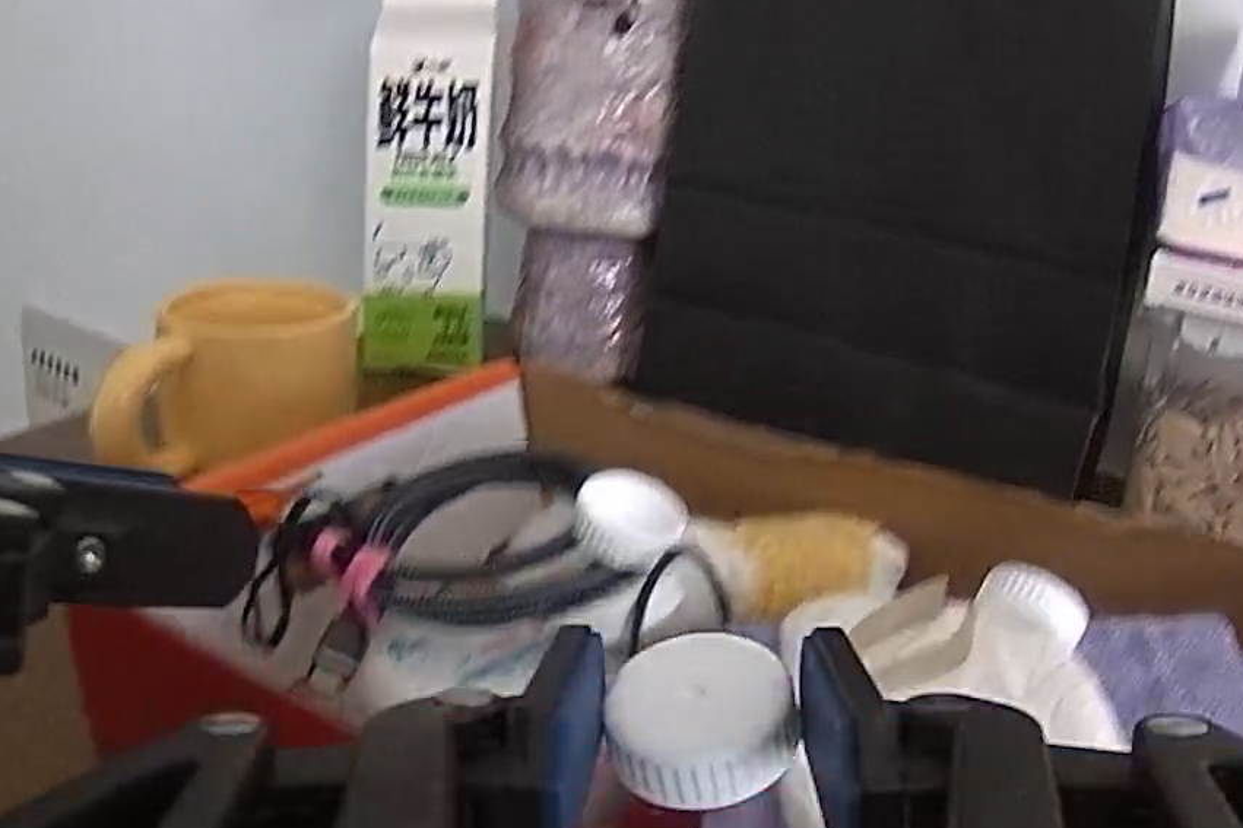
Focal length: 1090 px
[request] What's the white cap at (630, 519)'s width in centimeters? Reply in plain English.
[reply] About 2.9cm, judging by the image.
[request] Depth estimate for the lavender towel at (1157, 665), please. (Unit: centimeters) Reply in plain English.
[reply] 26.4cm or so.
